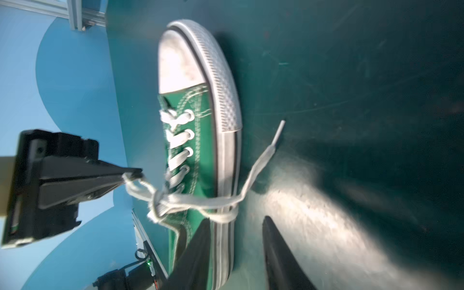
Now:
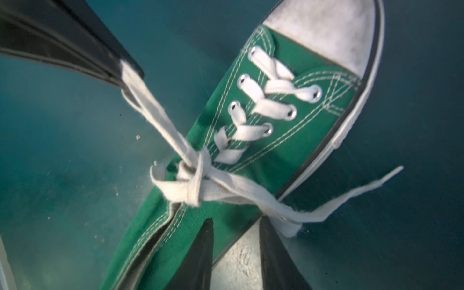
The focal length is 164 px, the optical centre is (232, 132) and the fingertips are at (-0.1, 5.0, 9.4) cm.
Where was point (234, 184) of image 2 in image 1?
[169, 201]
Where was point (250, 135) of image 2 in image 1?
[176, 162]
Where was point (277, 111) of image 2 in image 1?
[182, 138]
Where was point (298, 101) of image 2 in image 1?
[187, 125]
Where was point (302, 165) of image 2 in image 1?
[213, 160]
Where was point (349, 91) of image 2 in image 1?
[202, 97]
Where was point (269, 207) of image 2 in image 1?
[192, 206]
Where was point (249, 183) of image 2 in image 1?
[177, 196]
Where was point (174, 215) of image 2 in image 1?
[181, 228]
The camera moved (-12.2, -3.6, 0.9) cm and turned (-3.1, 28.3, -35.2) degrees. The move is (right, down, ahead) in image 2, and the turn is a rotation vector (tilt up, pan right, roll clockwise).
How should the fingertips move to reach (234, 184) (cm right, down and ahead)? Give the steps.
Match in image 1: (169, 201)
Lens distortion: small
Corrected for the turn = (169, 201) rotated by (3.1, -28.3, 35.2) degrees = (1, 118)
Shift in x = 1 - 234 = -233 px
Pixels from centre = 1 - 232 = -231 px
Depth = (focal length × move right - pixels from centre × move ahead) / shift = (164 × (-12.2) - (-231) × 0.9) / (-233) = (-2000.8 - (-207.9)) / (-233) = -1792.9 / (-233) = 7.7 cm
Right of the camera = (x - centre x) × depth / focal length = (234 - 232) × 7.7 / 164 = 0.1 cm
Down from the camera = (y - centre y) × depth / focal length = (184 - 132) × 7.7 / 164 = 2.4 cm
From the fingertips = (right, down, depth) - fingertips = (0.1, 2.4, 7.7) - (-0.1, 5.0, 9.4) = (0.2, -2.6, -1.7) cm
Between the fingers? no
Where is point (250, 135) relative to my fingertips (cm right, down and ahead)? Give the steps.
Match in image 1: (176, 162)
Lens distortion: small
Corrected for the turn = (176, 162) rotated by (3.1, -28.3, 35.2) degrees = (53, 79)
Shift in x = 53 - 250 = -197 px
Pixels from centre = 53 - 232 = -179 px
Depth = (focal length × move right - pixels from centre × move ahead) / shift = (164 × (-12.2) - (-179) × 0.9) / (-197) = (-2000.8 - (-161.1)) / (-197) = -1839.7 / (-197) = 9.3 cm
Right of the camera = (x - centre x) × depth / focal length = (250 - 232) × 9.3 / 164 = 1.0 cm
Down from the camera = (y - centre y) × depth / focal length = (135 - 132) × 9.3 / 164 = 0.2 cm
From the fingertips = (right, down, depth) - fingertips = (1.0, 0.2, 9.3) - (-0.1, 5.0, 9.4) = (1.1, -4.8, -0.1) cm
Between the fingers? no
